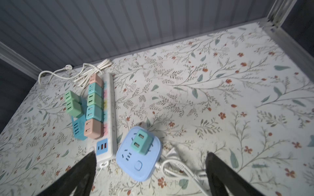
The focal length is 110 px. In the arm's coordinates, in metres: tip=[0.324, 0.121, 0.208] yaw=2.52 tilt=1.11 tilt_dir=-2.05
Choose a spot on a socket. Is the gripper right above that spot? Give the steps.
Socket: at (149, 168)
Where the gripper would land: (173, 171)
Gap right in the image: about -0.049 m
Gap up in the image: about 0.007 m
Image right, in the arm's axes = (cos(yaw), sin(yaw)) = (cos(2.52), sin(2.52)) = (-0.813, 0.582)
Image up, in the arm's axes = (-sin(yaw), cos(yaw)) = (-0.582, -0.813)
Move = gap right * image right + gap up * image up = -0.049 * (-0.813, 0.582) + 0.007 * (-0.582, -0.813) = (0.036, -0.034) m
Goal = tip + move = (0.324, 0.121) + (0.036, -0.034) = (0.360, 0.087) m
Length of the move = sqrt(0.036^2 + (-0.034)^2) = 0.050 m
Lined up (within 0.02 m)? 0.050 >= 0.02, so no
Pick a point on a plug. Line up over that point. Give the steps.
Plug: at (142, 141)
Where the gripper would land: (173, 171)
Gap right in the image: about -0.052 m
Gap up in the image: about 0.047 m
Image right, in the arm's axes = (cos(yaw), sin(yaw)) = (cos(2.52), sin(2.52)) = (-0.813, 0.582)
Image up, in the arm's axes = (-sin(yaw), cos(yaw)) = (-0.582, -0.813)
Move = gap right * image right + gap up * image up = -0.052 * (-0.813, 0.582) + 0.047 * (-0.582, -0.813) = (0.015, -0.068) m
Goal = tip + move = (0.324, 0.121) + (0.015, -0.068) = (0.339, 0.053) m
Length of the move = sqrt(0.015^2 + (-0.068)^2) = 0.070 m
Lined up before the move (within 0.02 m)? 0.070 >= 0.02, so no
